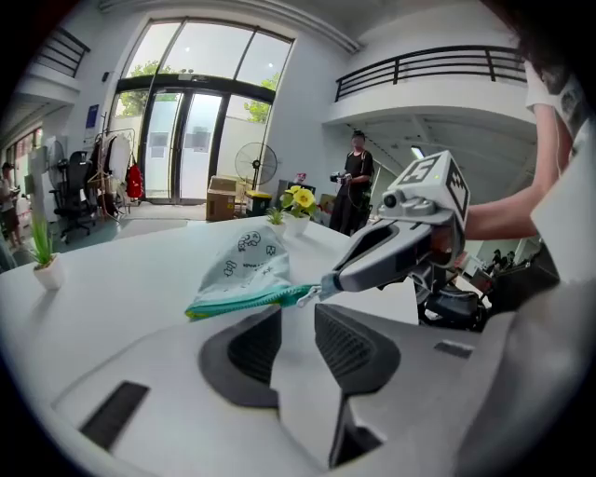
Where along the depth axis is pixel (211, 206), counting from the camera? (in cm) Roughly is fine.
209
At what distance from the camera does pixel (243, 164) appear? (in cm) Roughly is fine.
242
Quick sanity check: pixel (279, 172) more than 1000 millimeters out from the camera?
yes
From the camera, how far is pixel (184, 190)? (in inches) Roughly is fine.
93
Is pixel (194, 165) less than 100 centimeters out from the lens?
no
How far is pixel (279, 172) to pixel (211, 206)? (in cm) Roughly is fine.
151
